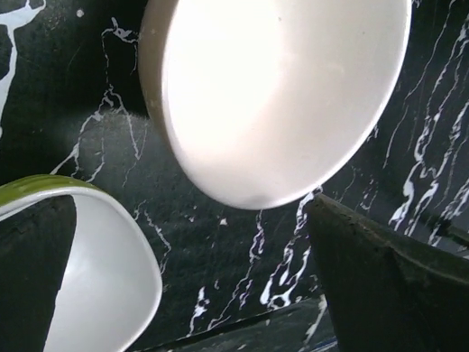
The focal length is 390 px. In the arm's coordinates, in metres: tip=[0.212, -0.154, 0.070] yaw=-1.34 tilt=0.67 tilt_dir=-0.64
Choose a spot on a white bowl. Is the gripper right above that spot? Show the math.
White bowl: pixel (275, 23)
Spot straight below the gripper: (131, 143)
Offset right in the picture ≈ 0.074 m
Offset up in the picture ≈ 0.052 m
Picture right, in the arm's axes = (cos(yaw), sin(yaw)) = (cos(-1.34), sin(-1.34)) = (0.229, -0.973)
Picture up, in the arm's axes = (-sin(yaw), cos(yaw)) = (0.973, 0.229)
Move = offset right × picture right + offset up × picture up = 0.074 × (0.229, -0.973) + 0.052 × (0.973, 0.229) = (0.068, -0.060) m
New position = tip + move = (0.212, -0.154) + (0.068, -0.060) = (0.280, -0.214) m
Length of the move = √(0.068² + (-0.060)²) = 0.091 m
Lined up (within 0.02 m)? 0.091 ≥ 0.02, so no
